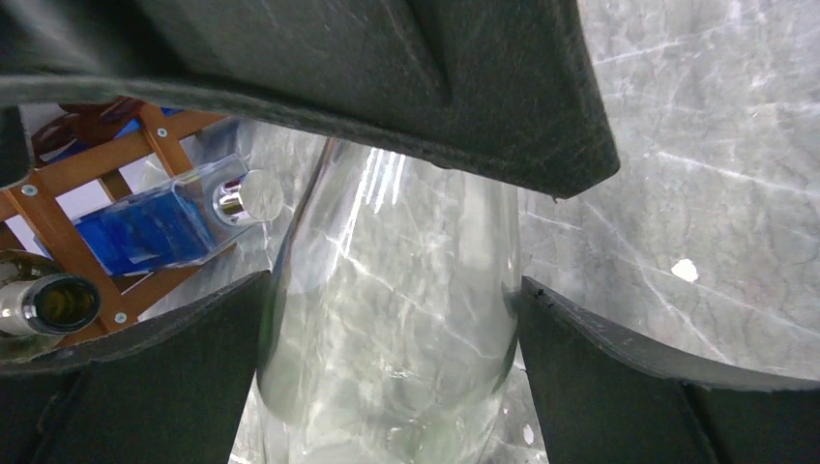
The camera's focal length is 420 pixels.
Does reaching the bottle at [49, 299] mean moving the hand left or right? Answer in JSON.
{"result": "left"}
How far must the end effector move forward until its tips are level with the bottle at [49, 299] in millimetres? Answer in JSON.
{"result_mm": 14}
